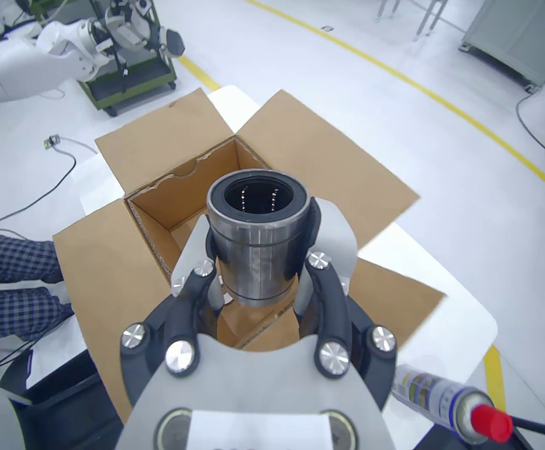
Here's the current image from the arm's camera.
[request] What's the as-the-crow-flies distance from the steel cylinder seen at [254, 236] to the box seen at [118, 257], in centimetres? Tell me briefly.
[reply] Looks like 29.6 cm.
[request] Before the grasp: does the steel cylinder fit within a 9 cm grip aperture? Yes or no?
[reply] yes
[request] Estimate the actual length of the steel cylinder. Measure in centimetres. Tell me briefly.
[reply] Roughly 7.9 cm.
